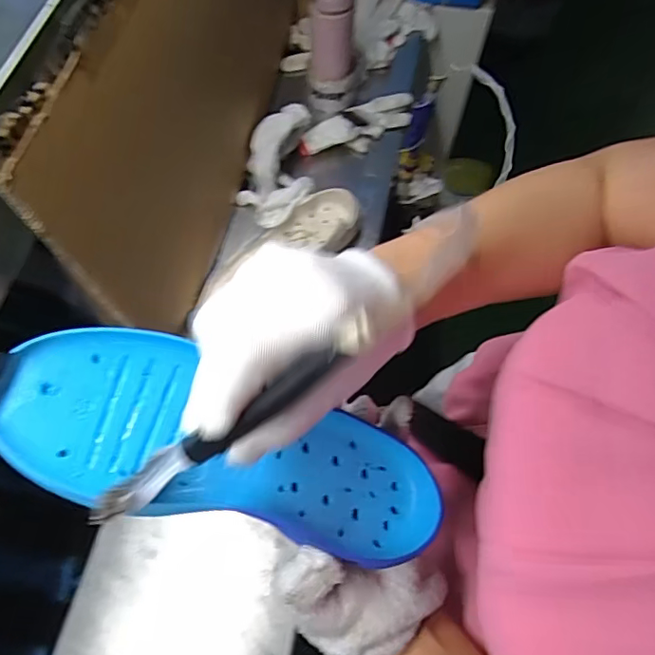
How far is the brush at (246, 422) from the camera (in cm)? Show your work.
Opposite edges: (91, 523), (368, 329)
True span parallel to the image plane ≈ 15.3 cm
Span in the image = √((368 - 91)² + (523 - 329)²) = 338 px
Focal length ≈ 530 px
Depth = focal length × true span / span in the image = 530 × 15.3 / 338 = 24.0 cm
